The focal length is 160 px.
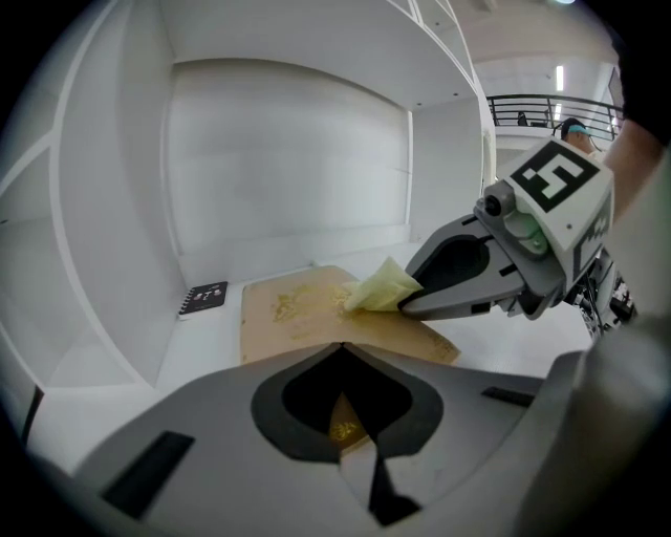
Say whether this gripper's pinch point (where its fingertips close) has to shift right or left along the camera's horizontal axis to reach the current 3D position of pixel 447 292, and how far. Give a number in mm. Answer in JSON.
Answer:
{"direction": "right", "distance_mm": 81}

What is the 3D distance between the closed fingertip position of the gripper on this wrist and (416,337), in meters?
0.070

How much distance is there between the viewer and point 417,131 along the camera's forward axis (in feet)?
1.372

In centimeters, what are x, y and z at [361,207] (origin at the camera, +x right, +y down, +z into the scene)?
(7.0, -18.3, 45.3)

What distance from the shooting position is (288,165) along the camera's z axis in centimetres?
31.7

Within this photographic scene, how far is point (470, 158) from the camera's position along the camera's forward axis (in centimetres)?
32.2

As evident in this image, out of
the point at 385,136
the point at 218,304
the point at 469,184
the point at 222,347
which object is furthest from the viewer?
the point at 385,136

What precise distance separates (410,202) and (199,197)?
64.7 centimetres

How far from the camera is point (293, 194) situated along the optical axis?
345 millimetres

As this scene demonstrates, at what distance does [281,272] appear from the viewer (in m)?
0.361

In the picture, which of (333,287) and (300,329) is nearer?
(300,329)

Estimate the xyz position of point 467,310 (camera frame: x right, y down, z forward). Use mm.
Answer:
(103, 34, 103)

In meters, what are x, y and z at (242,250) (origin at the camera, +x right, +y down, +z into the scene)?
(-0.202, -0.038, 0.307)

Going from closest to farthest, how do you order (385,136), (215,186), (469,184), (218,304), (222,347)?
(222,347) → (218,304) → (215,186) → (469,184) → (385,136)

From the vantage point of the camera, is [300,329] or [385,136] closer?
[300,329]

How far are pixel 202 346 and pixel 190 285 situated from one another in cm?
18.2

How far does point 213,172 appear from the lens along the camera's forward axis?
0.800 ft

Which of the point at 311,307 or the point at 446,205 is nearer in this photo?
the point at 311,307

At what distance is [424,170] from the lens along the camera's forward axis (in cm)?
46.2

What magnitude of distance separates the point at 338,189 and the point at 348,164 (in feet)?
0.264

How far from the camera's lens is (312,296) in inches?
7.42

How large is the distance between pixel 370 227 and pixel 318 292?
35.1 centimetres

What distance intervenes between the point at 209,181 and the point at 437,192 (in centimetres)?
63.4

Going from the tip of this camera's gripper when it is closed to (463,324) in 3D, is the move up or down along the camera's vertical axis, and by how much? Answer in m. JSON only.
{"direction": "down", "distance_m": 0.028}

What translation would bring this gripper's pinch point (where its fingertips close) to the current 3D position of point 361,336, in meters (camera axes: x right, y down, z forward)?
(0.014, 0.010, 0.029)

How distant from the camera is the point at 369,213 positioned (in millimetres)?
476
